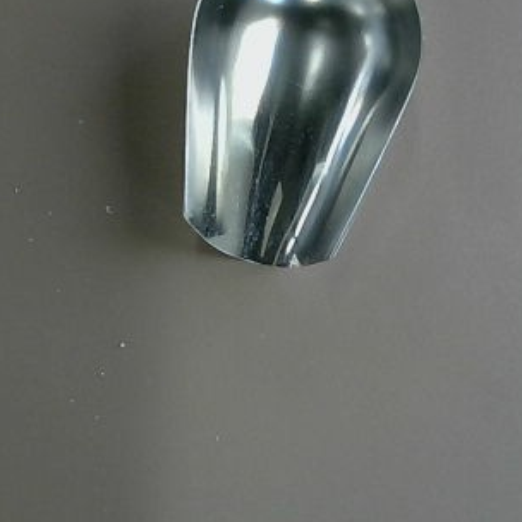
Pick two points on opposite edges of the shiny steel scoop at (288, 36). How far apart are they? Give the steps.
True size ~ 9.4 cm
Edges: (193, 33), (419, 41)
Size in pixels = sqrt((419 - 193)**2 + (41 - 33)**2) = 226 px
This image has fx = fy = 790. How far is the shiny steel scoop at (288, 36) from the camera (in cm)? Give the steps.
Distance from the camera = focal length * true size / size in pixels = 790 * 9.4 / 226 = 32.9 cm
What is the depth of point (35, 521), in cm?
36.3
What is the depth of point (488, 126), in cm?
36.4
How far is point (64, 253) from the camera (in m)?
0.36
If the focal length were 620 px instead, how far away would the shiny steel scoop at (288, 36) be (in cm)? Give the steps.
Distance from the camera = focal length * true size / size in pixels = 620 * 9.4 / 226 = 25.8 cm
